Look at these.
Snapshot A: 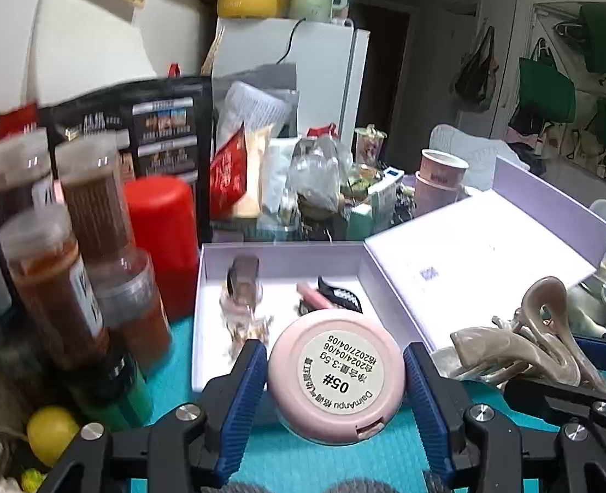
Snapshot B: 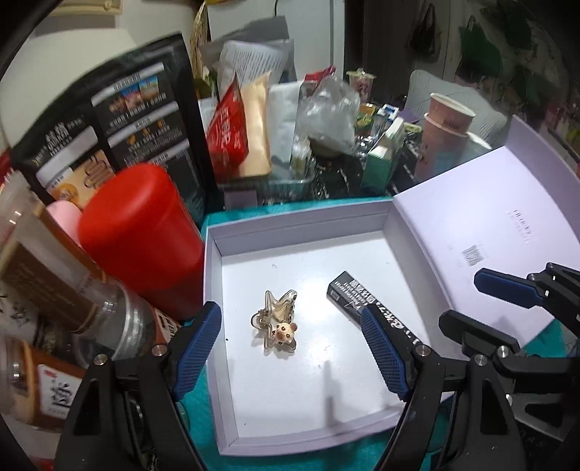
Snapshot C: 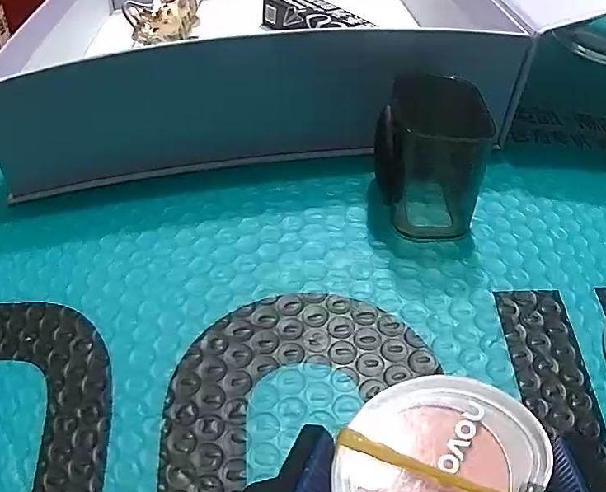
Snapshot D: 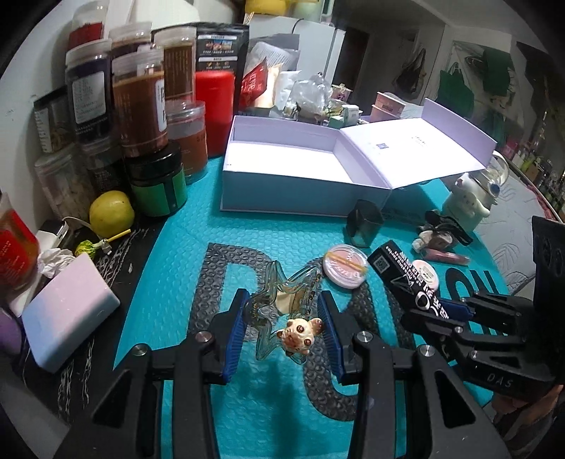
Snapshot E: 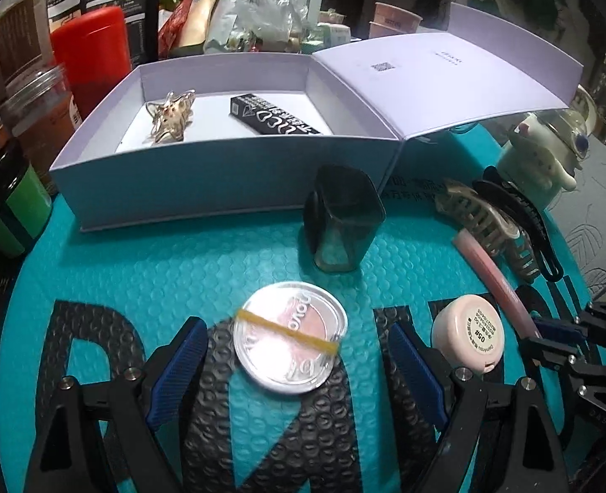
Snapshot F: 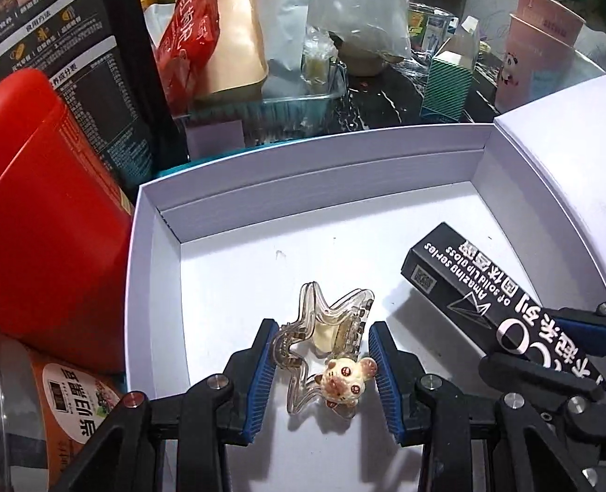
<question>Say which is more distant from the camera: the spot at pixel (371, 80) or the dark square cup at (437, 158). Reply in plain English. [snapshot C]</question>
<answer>The spot at pixel (371, 80) is farther.</answer>
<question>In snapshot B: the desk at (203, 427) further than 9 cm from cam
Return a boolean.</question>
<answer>true</answer>
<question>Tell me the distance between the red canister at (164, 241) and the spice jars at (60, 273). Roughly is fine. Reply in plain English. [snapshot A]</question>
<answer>roughly 15 cm</answer>
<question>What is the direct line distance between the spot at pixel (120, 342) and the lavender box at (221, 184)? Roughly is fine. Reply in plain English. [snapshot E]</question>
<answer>Estimated: 11 cm.</answer>
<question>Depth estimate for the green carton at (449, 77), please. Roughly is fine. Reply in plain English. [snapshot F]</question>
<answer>The depth is 21 cm.</answer>
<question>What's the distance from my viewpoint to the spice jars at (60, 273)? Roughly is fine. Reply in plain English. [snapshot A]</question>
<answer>Looks like 18 cm.</answer>
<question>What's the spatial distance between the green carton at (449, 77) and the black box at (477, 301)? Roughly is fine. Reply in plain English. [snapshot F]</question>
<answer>Looks like 22 cm.</answer>
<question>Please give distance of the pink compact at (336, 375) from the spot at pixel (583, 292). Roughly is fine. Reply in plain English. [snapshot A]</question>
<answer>Just about 39 cm.</answer>
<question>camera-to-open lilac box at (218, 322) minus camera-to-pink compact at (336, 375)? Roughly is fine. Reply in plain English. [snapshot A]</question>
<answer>The gap is 28 cm.</answer>
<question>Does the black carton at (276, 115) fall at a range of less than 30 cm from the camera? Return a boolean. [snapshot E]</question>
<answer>true</answer>
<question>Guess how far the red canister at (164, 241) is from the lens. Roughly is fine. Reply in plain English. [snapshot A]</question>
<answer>Depth: 33 cm.</answer>
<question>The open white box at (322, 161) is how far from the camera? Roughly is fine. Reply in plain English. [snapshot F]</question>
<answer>15 cm.</answer>
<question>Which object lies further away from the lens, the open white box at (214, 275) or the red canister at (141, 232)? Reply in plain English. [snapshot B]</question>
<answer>The open white box is the more distant one.</answer>
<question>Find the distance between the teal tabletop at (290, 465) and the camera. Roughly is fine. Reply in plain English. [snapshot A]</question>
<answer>Maybe 24 cm.</answer>
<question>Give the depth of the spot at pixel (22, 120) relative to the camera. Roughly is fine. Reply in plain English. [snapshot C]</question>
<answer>Around 17 cm.</answer>
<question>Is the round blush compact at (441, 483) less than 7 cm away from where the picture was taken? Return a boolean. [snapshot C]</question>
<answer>false</answer>
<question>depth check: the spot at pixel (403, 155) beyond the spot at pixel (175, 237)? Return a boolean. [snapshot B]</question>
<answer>true</answer>
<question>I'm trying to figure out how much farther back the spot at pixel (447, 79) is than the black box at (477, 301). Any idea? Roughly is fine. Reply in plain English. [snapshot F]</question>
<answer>About 12 cm.</answer>
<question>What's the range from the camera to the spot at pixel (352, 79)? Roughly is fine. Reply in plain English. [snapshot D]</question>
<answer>Its depth is about 285 cm.</answer>
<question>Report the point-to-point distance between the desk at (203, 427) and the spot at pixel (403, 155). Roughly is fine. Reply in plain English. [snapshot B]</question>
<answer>The distance is about 60 cm.</answer>
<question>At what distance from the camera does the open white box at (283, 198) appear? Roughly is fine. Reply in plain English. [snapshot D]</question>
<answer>It's roughly 26 cm from the lens.</answer>
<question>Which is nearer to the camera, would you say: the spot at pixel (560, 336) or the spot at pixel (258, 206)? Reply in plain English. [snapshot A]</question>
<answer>It's the spot at pixel (560, 336).</answer>
